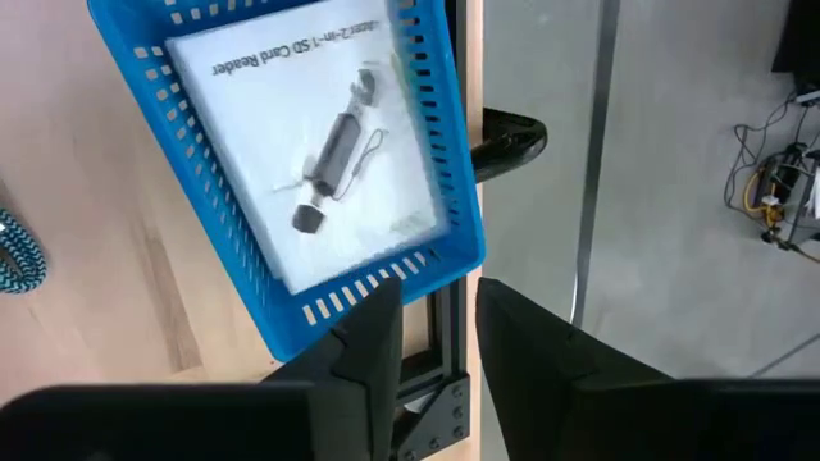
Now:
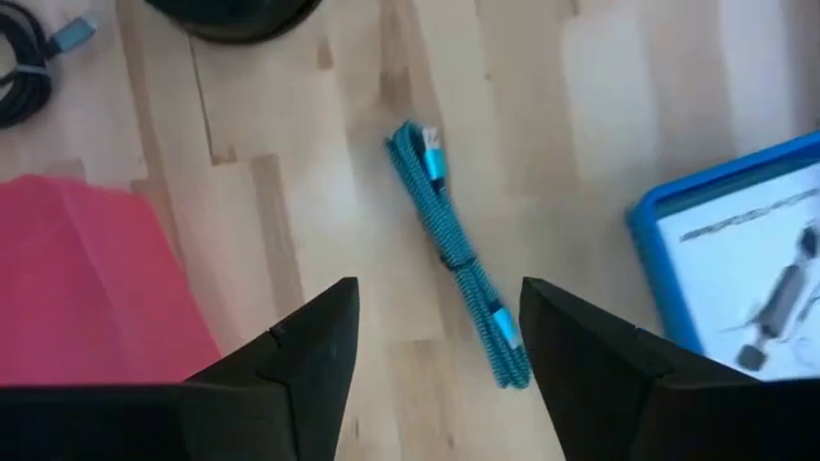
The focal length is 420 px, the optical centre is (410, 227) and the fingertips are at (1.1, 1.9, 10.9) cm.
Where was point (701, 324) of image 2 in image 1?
[252, 183]
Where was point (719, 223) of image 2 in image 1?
[263, 53]
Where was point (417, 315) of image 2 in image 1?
out of view
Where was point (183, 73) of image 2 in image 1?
out of view
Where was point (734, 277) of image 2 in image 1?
[281, 122]
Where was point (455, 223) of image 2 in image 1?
out of view
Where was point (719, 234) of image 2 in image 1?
[264, 68]
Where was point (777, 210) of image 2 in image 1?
[330, 43]
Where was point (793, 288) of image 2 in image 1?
[348, 140]
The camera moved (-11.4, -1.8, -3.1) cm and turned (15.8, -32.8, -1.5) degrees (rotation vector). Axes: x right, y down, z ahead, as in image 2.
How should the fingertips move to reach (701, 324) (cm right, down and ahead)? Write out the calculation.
Same point in image 1: (252, 183)
Lens distortion: small
With the camera's turn undone = (252, 183) rotated by (-15.8, 32.8, 1.5) degrees = (502, 302)
Shift in x = 502 - 701 = -199 px
Pixels from centre = 502 - 410 = 92 px
Depth = (focal length * move right - pixels from centre * move ahead) / shift = (420 * (-11.4) - 92 * (-3.1)) / (-199) = (-4788 - (-285.2)) / (-199) = -4502.8 / (-199) = 22.6 cm
Right of the camera: about 15.9 cm
Down from the camera: about 5.3 cm
From the fingertips = (right, down, depth) - fingertips = (15.9, 5.3, 22.6) - (1.1, 1.9, 10.9) = (14.8, 3.4, 11.7) cm
Would closing now pinch that exact spot? no
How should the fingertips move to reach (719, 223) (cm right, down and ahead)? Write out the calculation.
Same point in image 1: (263, 53)
Lens distortion: small
With the camera's turn undone = (263, 53) rotated by (-15.8, 32.8, 1.5) degrees = (517, 183)
Shift in x = 517 - 719 = -202 px
Pixels from centre = 517 - 410 = 107 px
Depth = (focal length * move right - pixels from centre * move ahead) / shift = (420 * (-11.4) - 107 * (-3.1)) / (-202) = (-4788 - (-331.7)) / (-202) = -4456.3 / (-202) = 22.1 cm
Right of the camera: about 16.5 cm
Down from the camera: about -0.2 cm
From the fingertips = (right, down, depth) - fingertips = (16.5, -0.2, 22.1) - (1.1, 1.9, 10.9) = (15.4, -2.1, 11.2) cm
Would closing now pinch that exact spot? no
